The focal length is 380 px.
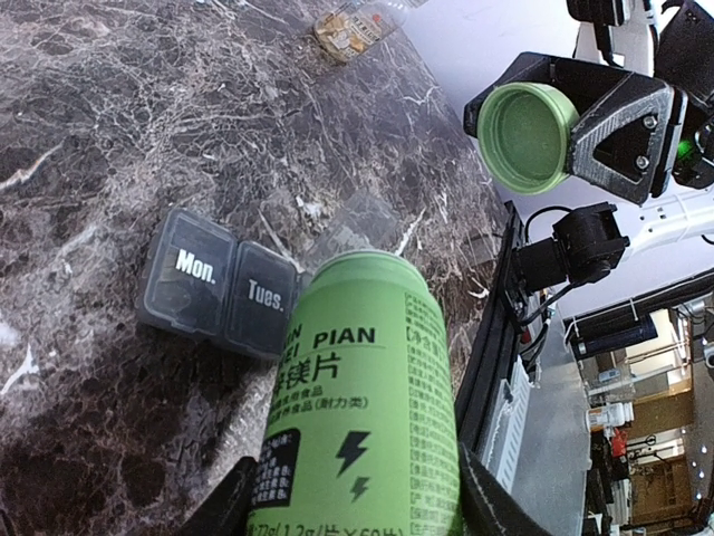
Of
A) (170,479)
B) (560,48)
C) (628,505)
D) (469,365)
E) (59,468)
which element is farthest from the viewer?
(628,505)

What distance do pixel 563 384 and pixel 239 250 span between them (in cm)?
62.3

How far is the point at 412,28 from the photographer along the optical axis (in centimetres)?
58.6

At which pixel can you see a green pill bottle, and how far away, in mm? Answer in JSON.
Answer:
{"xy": [357, 391], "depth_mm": 77}

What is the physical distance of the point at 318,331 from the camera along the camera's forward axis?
93 mm

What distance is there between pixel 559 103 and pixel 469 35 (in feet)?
1.809

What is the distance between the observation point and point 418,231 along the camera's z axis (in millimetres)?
301

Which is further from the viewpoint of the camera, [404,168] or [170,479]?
[404,168]

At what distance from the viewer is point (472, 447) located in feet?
0.850

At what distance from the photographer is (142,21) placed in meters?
0.151

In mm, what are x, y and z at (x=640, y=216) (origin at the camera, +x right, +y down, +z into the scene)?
(359, -66, 371)

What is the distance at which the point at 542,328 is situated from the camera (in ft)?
1.546

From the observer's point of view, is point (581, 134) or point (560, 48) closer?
point (581, 134)

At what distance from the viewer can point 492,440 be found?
0.915 feet

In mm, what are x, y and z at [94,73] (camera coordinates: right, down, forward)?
(-109, -85, 125)

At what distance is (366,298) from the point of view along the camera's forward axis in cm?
9.8

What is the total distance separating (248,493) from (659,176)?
23.2 centimetres

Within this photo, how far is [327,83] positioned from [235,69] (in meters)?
0.094
